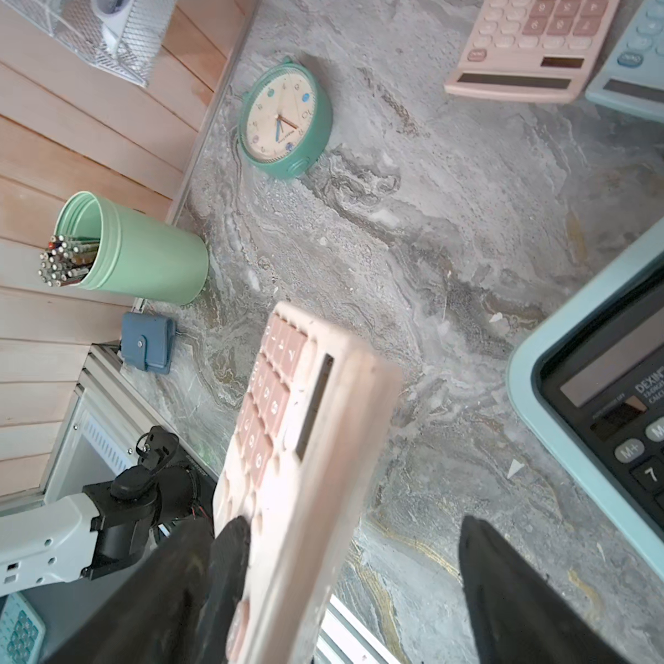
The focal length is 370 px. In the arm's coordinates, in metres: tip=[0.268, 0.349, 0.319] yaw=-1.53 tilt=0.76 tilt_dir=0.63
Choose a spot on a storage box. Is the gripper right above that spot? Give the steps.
Storage box: pixel (523, 374)
Spot straight below the gripper: (484, 427)
Error right in the picture ~ 0.040 m
Error up in the picture ~ 0.044 m
Picture right, in the arm's axes = (cos(yaw), sin(yaw)) = (cos(-1.53), sin(-1.53)) = (0.041, -0.999)
Picture up, in the arm's axes = (-sin(yaw), cos(yaw)) = (0.999, 0.041)
Move = error right * picture right + error up * picture up = 0.040 * (0.041, -0.999) + 0.044 * (0.999, 0.041) = (0.046, -0.038) m
Target = tip + move = (0.268, 0.349) + (0.046, -0.038) = (0.314, 0.311) m
Length of the move = sqrt(0.046**2 + (-0.038)**2) = 0.060 m
Lined up (within 0.02 m)? 0.060 >= 0.02, so no
